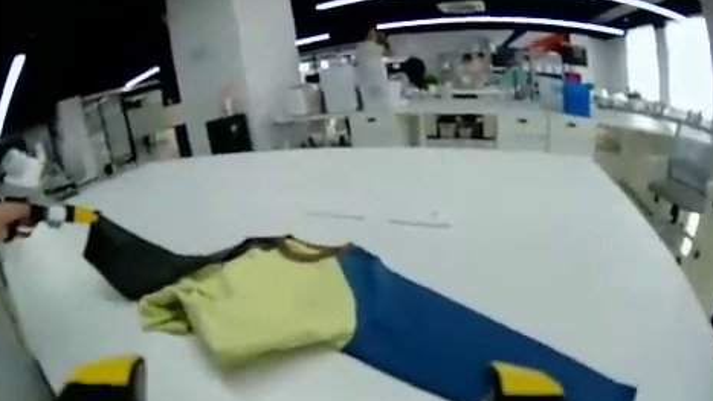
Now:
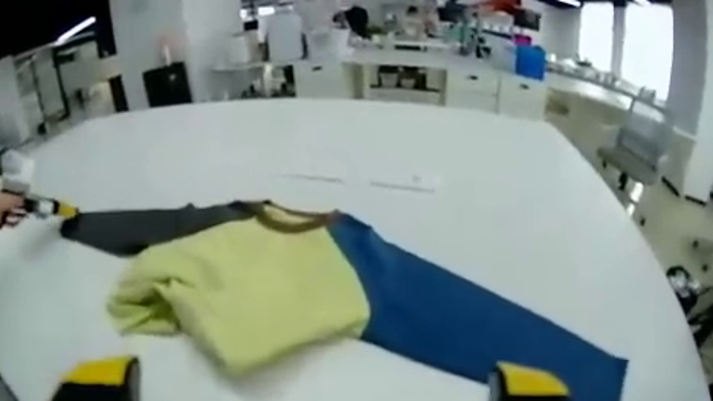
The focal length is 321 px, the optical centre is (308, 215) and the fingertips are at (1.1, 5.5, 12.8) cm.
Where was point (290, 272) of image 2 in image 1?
[294, 290]
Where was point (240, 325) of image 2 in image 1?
[236, 327]
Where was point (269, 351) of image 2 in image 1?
[254, 349]
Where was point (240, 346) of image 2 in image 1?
[230, 342]
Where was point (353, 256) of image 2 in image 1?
[354, 282]
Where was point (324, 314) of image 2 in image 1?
[313, 325]
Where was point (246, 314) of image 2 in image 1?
[242, 317]
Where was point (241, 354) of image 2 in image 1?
[229, 346]
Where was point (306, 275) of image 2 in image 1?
[307, 293]
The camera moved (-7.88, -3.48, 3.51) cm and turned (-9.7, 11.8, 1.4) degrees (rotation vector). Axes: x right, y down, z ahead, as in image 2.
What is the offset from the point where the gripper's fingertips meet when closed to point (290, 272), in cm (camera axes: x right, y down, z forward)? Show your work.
Same point in image 1: (294, 290)
Lens distortion: small
Without the rotation = (294, 290) rotated by (9.7, -11.8, -1.4) degrees = (228, 237)
Shift in x = 228 - 290 = -62 px
Pixels from centre = 228 - 308 = -80 px
Depth = (focal length · move right - pixels from centre · move ahead) / shift = (321 · (-7.88) - (-80) · 3.51) / (-62) = (-2529.48 - (-280.8)) / (-62) = -2248.68 / (-62) = 36.3 cm
Right of the camera = (x - centre x) · depth / focal length = (290 - 308) · 36.3 / 321 = -2.0 cm
Down from the camera = (y - centre y) · depth / focal length = (272 - 215) · 36.3 / 321 = 6.4 cm
Offset = (right, down, depth) - fingertips = (-2.0, 6.4, 36.3) - (1.1, 5.5, 12.8) = (-3.1, 0.9, 23.5) cm
Would closing now pinch that exact spot? no
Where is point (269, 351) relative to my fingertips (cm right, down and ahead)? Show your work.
Same point in image 1: (254, 349)
Lens distortion: small
Without the rotation = (254, 349) rotated by (9.7, -11.8, -1.4) degrees = (190, 296)
Shift in x = 190 - 269 = -79 px
Pixels from centre = 190 - 308 = -118 px
Depth = (focal length · move right - pixels from centre · move ahead) / shift = (321 · (-7.88) - (-118) · 3.51) / (-79) = (-2529.48 - (-414.18)) / (-79) = -2115.3 / (-79) = 26.8 cm
Right of the camera ≈ -3.5 cm
Down from the camera ≈ 12.2 cm
Offset = (right, down, depth) - fingertips = (-3.5, 12.2, 26.8) - (1.1, 5.5, 12.8) = (-4.6, 6.7, 14.0) cm
Would closing now pinch that exact spot? no
